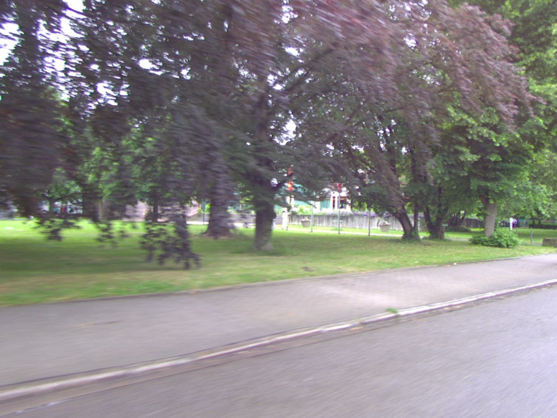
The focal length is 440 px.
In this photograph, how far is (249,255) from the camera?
13.6 m

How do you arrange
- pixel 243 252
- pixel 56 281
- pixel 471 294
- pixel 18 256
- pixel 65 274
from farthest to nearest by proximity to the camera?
pixel 243 252, pixel 18 256, pixel 471 294, pixel 65 274, pixel 56 281

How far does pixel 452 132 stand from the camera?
67.6 ft

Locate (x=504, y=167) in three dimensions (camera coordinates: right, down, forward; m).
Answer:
(11.24, -1.98, 22.18)

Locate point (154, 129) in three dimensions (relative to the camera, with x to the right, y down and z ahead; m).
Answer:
(-2.58, -1.58, 9.14)

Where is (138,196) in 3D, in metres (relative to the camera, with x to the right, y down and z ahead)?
(-2.81, -0.24, 8.75)

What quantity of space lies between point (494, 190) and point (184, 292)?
18.3m

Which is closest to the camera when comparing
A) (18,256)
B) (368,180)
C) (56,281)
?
(56,281)

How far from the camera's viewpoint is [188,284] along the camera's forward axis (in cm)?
827

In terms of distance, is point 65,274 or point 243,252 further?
point 243,252

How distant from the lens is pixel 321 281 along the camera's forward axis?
32.7 ft

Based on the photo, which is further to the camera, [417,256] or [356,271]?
[417,256]

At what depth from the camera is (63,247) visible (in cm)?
1412

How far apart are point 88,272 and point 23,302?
2285 mm

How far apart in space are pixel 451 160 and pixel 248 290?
15.4 meters

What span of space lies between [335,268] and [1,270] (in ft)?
24.6

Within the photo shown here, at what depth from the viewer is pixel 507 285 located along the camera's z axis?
35.0ft

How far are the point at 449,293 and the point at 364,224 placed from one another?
39173mm

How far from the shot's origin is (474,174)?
2174 centimetres

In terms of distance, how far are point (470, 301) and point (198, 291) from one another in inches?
216

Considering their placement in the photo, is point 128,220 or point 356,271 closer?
point 128,220

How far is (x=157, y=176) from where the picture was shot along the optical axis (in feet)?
29.6

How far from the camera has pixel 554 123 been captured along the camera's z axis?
2065 centimetres
